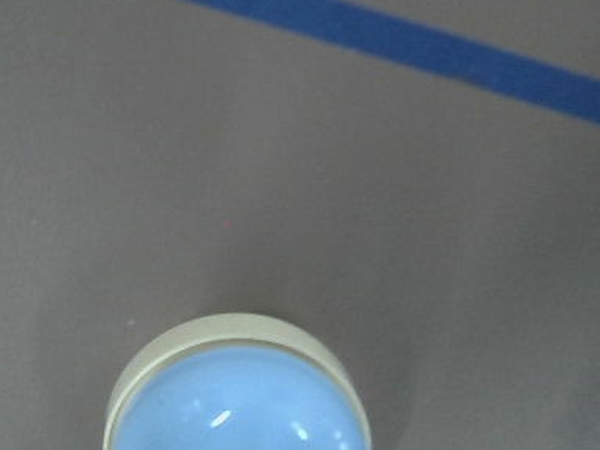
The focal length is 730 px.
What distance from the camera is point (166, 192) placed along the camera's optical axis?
0.183 metres

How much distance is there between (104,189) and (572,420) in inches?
5.73

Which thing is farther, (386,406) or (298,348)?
(386,406)

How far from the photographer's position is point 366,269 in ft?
0.641

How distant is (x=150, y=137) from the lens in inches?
7.05

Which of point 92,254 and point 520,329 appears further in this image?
point 520,329

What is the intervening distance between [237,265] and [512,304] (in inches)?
2.97

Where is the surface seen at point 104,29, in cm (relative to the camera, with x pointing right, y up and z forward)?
(-4.6, 4.7, 17.1)

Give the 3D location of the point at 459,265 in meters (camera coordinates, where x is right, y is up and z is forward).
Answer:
(0.042, -0.011, 0.199)

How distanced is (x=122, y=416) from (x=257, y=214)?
0.060 metres

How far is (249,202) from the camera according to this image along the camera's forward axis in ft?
0.612

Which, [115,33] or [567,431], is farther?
[567,431]

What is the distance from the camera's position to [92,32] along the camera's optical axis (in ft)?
0.561

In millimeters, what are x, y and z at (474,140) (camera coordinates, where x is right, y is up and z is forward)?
(44, 21, 191)

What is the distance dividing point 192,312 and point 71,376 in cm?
3.7

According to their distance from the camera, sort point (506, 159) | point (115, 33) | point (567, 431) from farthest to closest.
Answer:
point (567, 431)
point (506, 159)
point (115, 33)

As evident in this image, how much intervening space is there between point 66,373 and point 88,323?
0.016 m

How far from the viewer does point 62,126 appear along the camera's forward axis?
0.175m

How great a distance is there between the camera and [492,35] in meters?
0.186

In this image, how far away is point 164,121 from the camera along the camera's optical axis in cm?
17.9

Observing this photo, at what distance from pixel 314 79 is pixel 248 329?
0.064 m

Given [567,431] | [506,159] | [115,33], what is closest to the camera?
[115,33]

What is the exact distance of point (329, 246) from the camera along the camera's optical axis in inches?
7.57
